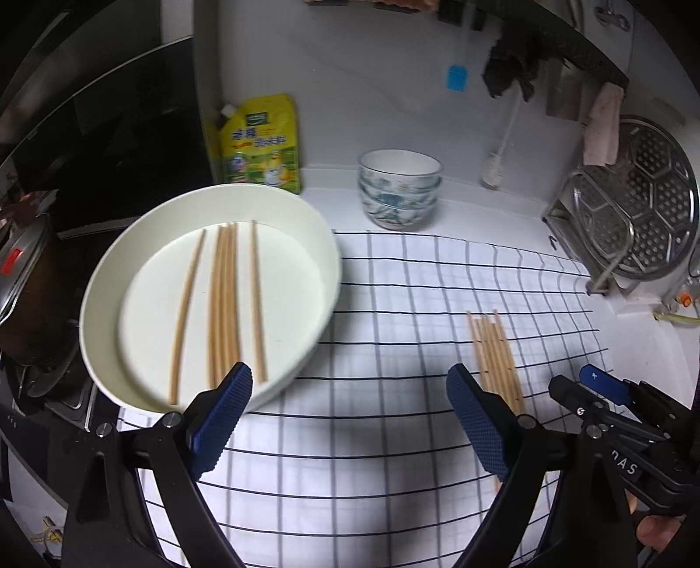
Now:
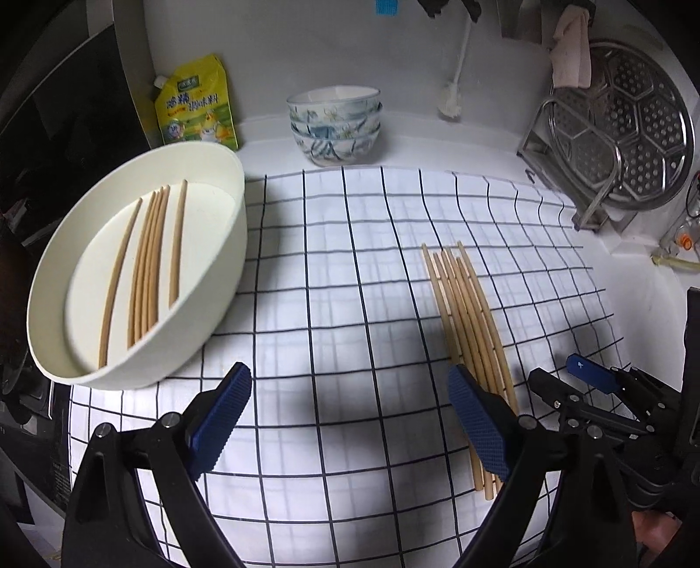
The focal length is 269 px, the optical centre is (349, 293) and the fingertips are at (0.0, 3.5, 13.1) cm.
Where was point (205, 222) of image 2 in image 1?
[285, 271]
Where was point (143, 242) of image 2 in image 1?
[216, 279]
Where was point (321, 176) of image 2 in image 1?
[385, 239]
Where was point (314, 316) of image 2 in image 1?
[384, 368]
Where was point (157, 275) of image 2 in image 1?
[237, 318]
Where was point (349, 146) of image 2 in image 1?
[411, 215]
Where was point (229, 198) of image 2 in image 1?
[306, 251]
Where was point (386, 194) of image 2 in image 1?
[439, 262]
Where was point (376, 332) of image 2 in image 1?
[431, 384]
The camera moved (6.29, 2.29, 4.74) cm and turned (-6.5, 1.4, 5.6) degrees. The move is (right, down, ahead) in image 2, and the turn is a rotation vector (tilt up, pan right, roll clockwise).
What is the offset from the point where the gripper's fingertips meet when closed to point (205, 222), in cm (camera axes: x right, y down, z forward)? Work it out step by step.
Match in image 1: (285, 271)
Lens distortion: too large to triangulate
Depth ≈ 24.4 cm
Right of the camera ≈ -15.0 cm
Down from the camera ≈ -7.4 cm
From the fingertips = (right, down, depth) − fingertips = (-15.0, -7.4, 24.4) − (0.0, 3.5, 13.1) = (-15.0, -10.9, 11.3) cm
Between the fingers? no
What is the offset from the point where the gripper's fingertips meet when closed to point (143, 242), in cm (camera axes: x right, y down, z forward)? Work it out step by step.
Match in image 1: (216, 279)
Lens distortion: too large to triangulate
Depth ≈ 22.4 cm
Right of the camera ≈ -22.3 cm
Down from the camera ≈ -5.5 cm
From the fingertips = (right, down, depth) − fingertips = (-22.3, -5.5, 22.4) − (0.0, 3.5, 13.1) = (-22.3, -9.0, 9.3) cm
Between the fingers? no
